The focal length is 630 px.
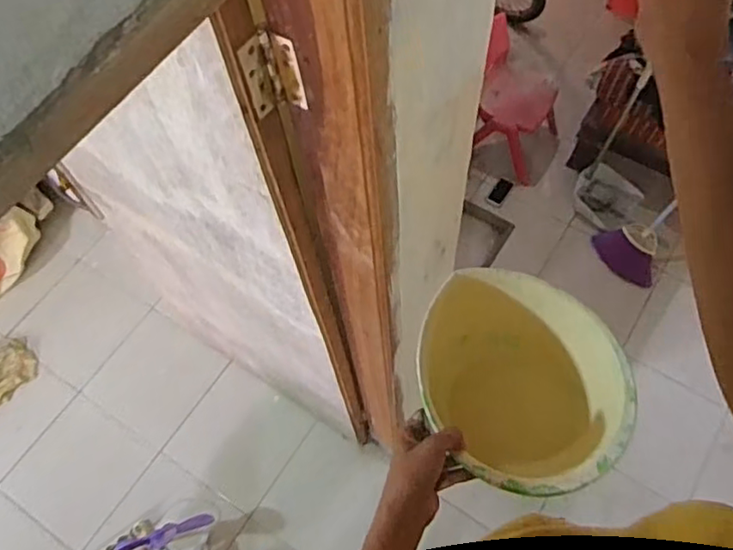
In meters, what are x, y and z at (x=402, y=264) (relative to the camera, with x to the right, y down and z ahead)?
(0.057, -0.017, 1.000)

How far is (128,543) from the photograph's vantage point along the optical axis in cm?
196.2

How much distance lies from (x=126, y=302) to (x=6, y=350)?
40.0cm

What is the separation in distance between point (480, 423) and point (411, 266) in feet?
1.109

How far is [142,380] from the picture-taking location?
215.3cm

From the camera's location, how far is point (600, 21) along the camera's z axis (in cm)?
245.7

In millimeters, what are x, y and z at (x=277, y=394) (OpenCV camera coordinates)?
(-298, 403, 2155)

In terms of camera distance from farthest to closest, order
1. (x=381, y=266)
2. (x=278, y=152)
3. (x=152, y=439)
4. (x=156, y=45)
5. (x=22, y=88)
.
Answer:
(x=152, y=439)
(x=381, y=266)
(x=278, y=152)
(x=156, y=45)
(x=22, y=88)

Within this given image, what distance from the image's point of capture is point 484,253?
2468 millimetres

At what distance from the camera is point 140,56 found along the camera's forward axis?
349 mm

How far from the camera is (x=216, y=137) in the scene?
74.8 centimetres

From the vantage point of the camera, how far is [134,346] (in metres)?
2.176

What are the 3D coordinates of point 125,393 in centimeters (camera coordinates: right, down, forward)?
(-80.2, 39.4, 214.1)

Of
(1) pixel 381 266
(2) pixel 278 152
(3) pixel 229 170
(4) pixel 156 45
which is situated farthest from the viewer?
(1) pixel 381 266

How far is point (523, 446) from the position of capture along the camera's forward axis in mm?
783

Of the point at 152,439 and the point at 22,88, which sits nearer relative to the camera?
the point at 22,88

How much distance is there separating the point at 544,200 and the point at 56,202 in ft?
5.987

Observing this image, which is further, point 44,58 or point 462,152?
point 462,152

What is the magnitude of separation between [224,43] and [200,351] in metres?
1.693

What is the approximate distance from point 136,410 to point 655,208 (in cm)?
188.1

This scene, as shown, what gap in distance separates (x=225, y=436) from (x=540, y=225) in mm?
1430

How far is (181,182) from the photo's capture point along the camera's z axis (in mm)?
965

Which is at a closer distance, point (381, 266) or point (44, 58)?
point (44, 58)
